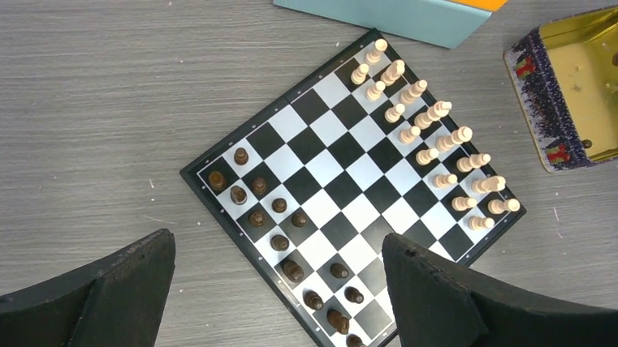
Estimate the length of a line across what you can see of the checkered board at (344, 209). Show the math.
Actual size: about 28.1 cm
Endpoints: (262, 276), (453, 123)
Size in the image = sqrt((453 - 262)^2 + (276 - 123)^2) = 245 px
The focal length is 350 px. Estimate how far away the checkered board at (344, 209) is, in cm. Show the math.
Depth = focal length * actual size / size in the image = 350 * 28.1 / 245 = 40.1 cm
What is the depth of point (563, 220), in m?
0.42
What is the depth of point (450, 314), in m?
0.09
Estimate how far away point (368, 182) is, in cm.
38.7
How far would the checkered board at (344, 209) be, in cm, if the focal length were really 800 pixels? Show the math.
Depth = focal length * actual size / size in the image = 800 * 28.1 / 245 = 91.8 cm
